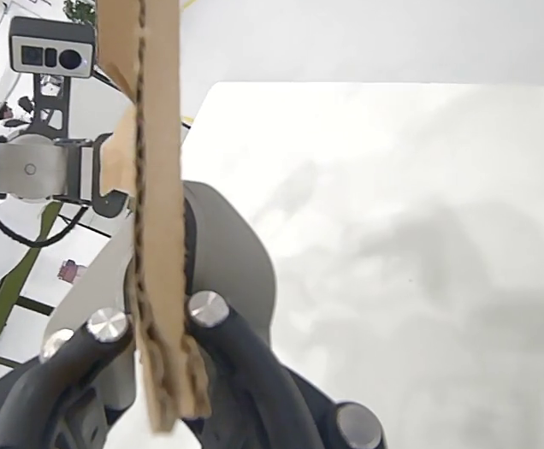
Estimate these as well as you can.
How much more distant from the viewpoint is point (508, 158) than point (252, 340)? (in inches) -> 6.8 in
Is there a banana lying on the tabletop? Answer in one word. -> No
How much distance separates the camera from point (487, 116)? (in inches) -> 10.8 in
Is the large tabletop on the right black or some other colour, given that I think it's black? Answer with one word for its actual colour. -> White
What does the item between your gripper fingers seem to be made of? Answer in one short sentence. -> It seems to be made of corrugated cardboard.
